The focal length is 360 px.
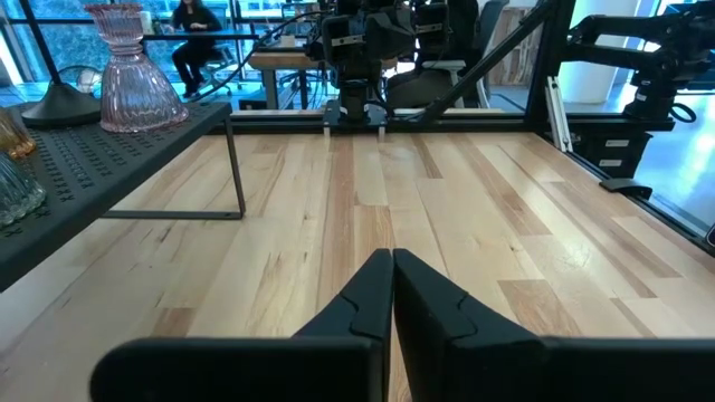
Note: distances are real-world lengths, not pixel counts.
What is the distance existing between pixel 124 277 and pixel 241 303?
0.129 m

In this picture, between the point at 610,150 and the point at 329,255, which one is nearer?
the point at 329,255

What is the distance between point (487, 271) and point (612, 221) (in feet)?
0.686

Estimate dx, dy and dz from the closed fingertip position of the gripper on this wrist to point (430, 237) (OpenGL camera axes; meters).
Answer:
(0.071, -0.017, -0.305)

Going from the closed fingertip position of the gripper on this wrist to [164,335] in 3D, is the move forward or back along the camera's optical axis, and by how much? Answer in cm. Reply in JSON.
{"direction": "forward", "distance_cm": 17.9}

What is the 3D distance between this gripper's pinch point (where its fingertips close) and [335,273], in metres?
0.257

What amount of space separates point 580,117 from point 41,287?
36.26 inches

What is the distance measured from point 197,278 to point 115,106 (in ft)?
0.550

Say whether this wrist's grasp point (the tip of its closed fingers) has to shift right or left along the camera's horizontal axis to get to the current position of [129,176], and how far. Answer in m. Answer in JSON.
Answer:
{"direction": "left", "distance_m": 0.154}

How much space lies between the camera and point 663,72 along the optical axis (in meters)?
0.701

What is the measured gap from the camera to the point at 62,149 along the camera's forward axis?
263mm

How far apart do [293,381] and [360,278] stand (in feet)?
0.156

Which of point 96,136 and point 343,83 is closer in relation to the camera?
point 96,136

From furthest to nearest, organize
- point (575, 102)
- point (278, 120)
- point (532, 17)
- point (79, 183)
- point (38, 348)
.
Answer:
1. point (575, 102)
2. point (278, 120)
3. point (532, 17)
4. point (38, 348)
5. point (79, 183)

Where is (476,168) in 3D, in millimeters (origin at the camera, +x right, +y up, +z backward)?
(189, 61, -588)

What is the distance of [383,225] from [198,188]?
0.918 feet

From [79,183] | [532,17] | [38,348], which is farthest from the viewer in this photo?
[532,17]

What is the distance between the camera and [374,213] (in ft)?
1.509

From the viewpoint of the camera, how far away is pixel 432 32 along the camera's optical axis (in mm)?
557

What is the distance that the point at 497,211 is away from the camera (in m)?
0.467

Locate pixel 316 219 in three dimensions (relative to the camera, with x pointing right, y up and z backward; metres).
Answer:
(-0.053, -0.017, -0.448)

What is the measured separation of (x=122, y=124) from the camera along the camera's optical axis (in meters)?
0.293

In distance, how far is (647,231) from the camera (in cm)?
42.4

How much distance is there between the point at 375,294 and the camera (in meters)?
0.075

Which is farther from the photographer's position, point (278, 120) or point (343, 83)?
point (278, 120)

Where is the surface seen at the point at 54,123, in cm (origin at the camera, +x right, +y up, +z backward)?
(-26.2, 7.0, -30.7)

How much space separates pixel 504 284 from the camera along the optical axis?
1.136ft
